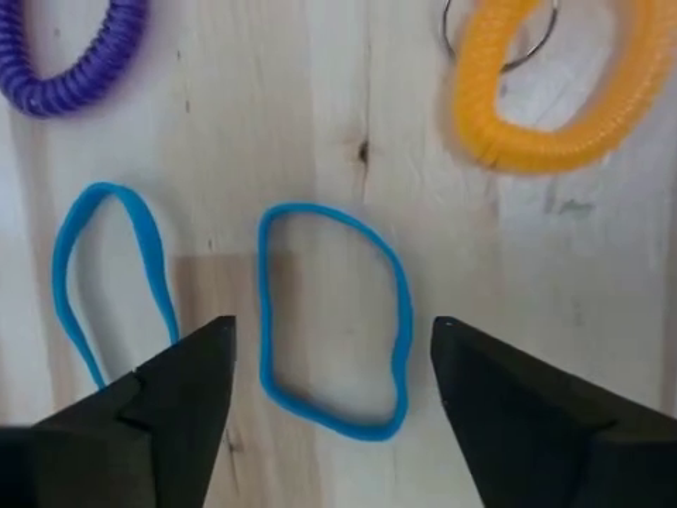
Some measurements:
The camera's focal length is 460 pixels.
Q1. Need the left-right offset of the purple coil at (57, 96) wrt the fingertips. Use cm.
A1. 7.3 centimeters to the left

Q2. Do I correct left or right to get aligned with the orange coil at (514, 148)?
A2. right

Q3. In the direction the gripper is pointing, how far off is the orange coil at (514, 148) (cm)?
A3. ~1.5 centimeters

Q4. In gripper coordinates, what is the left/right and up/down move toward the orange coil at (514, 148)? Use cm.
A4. 4.2 centimeters to the right and 4.2 centimeters up

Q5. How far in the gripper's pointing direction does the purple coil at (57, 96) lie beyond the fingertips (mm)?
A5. ~32 millimeters

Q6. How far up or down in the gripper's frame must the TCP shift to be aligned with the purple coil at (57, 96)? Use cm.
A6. 5.3 centimeters up

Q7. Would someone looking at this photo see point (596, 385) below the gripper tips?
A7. yes

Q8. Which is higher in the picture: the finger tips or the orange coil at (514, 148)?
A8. the orange coil at (514, 148)

